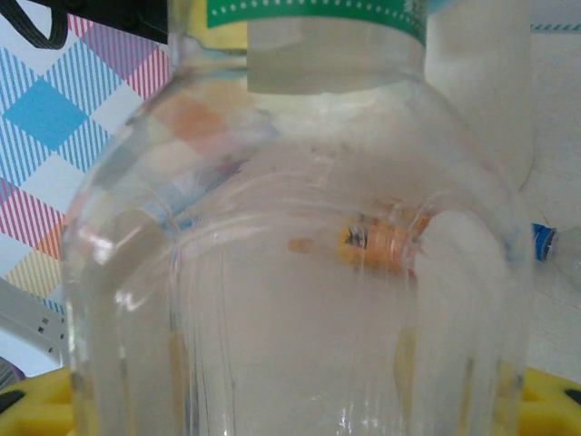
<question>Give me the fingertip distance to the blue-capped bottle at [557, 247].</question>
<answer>13.5 in</answer>
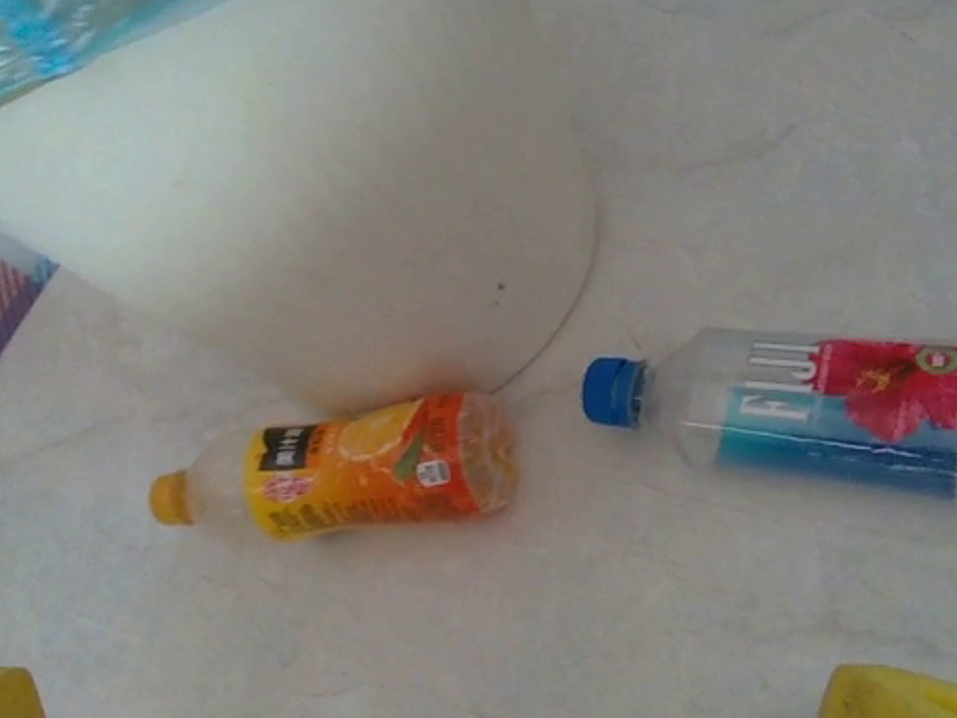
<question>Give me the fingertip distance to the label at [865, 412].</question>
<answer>9.5 in</answer>
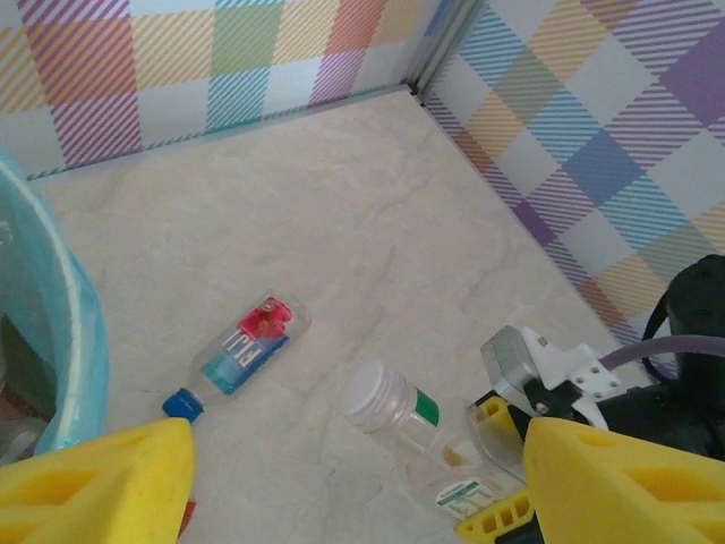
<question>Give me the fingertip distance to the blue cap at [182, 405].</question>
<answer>13.6 in</answer>
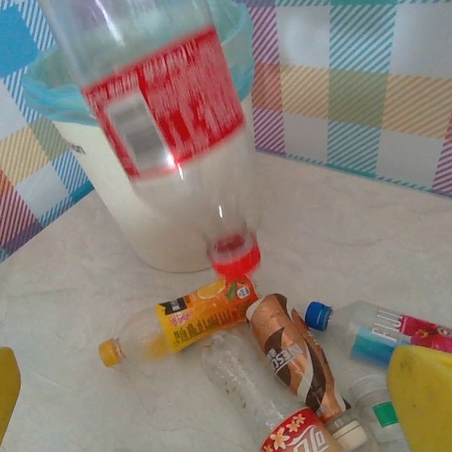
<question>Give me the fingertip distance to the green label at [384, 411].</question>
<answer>12.4 in</answer>
